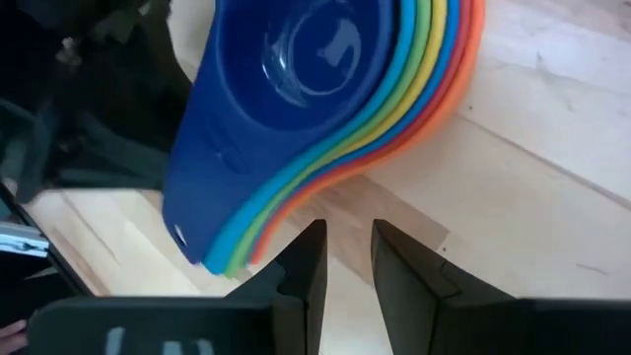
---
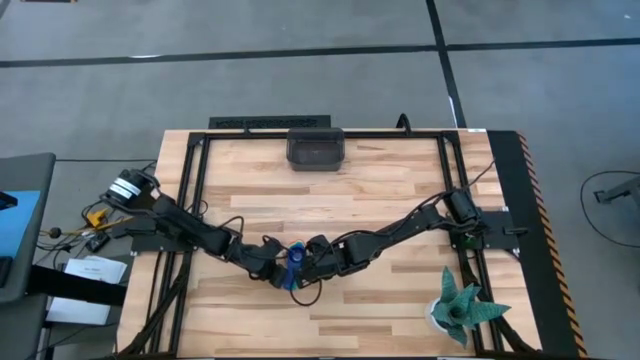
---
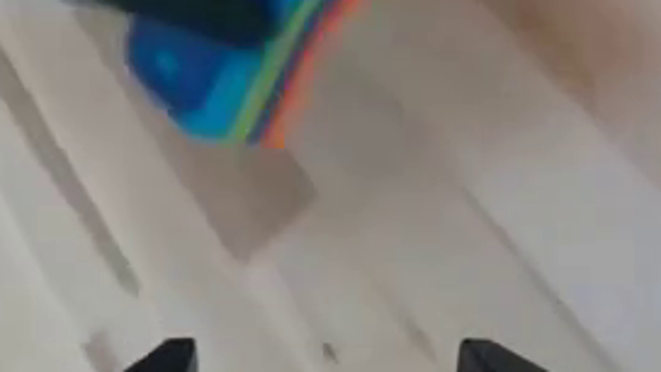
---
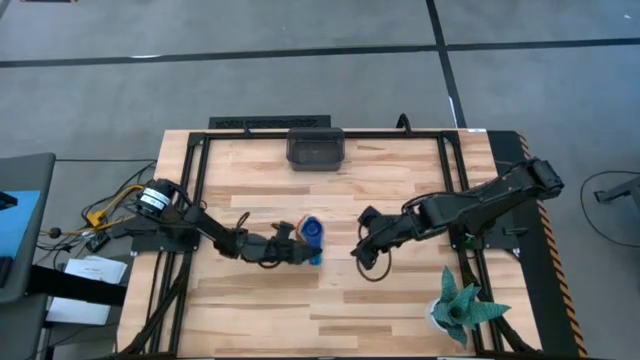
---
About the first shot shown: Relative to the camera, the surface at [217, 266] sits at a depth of 11.3 cm.
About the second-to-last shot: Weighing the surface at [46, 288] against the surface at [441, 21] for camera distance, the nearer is the surface at [441, 21].
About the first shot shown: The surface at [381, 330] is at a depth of 16.1 cm.
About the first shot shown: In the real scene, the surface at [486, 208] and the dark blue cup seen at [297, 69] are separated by 9.5 cm, point to point.
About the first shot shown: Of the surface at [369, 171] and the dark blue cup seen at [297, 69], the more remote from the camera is the surface at [369, 171].
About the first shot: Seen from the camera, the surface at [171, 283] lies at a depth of 23.6 cm.
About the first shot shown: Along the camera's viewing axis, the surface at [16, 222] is 33.7 cm out.
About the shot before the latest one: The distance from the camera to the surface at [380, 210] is 29.4 cm.
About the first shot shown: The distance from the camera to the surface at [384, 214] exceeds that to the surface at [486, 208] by 2.1 cm.
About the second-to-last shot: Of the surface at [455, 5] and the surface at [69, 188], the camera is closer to the surface at [455, 5].
